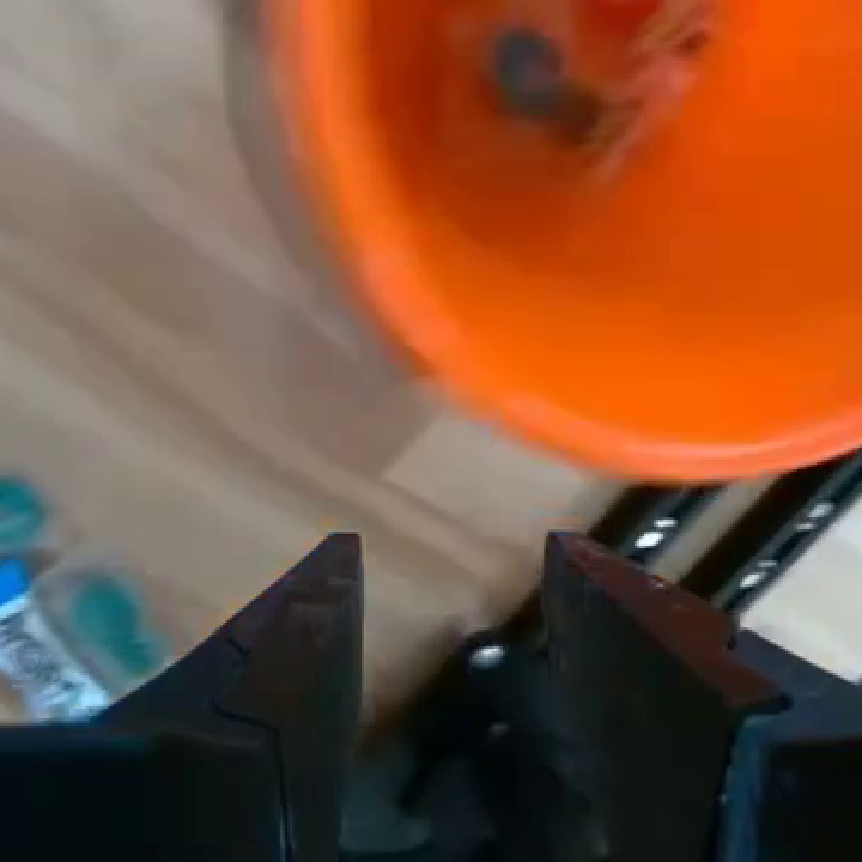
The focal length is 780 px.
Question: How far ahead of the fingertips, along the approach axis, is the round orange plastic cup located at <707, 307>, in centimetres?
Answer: Approximately 9.5 centimetres

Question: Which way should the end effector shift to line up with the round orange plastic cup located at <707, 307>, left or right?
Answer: Right

